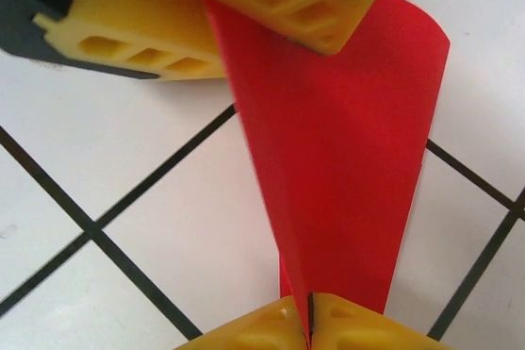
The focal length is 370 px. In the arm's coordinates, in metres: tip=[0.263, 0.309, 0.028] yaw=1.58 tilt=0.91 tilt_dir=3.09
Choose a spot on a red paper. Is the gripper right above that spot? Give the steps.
Red paper: at (336, 125)
Spot straight below the gripper: (304, 323)
Offset right in the image: about 0.011 m
Offset up in the image: about 0.064 m
Image right, in the arm's axes = (cos(yaw), sin(yaw)) = (cos(1.58), sin(1.58)) = (-0.009, 1.000)
Image up, in the arm's axes = (-sin(yaw), cos(yaw)) = (-1.000, -0.009)
Move = offset right * image right + offset up * image up = 0.011 * (-0.009, 1.000) + 0.064 * (-1.000, -0.009) = (-0.064, 0.010) m
Goal = tip + move = (0.263, 0.309) + (-0.064, 0.010) = (0.199, 0.319) m
Distance to move = sqrt((-0.064)^2 + 0.010^2) = 0.065 m
Lined up (within 0.02 m)? 0.065 >= 0.02, so no
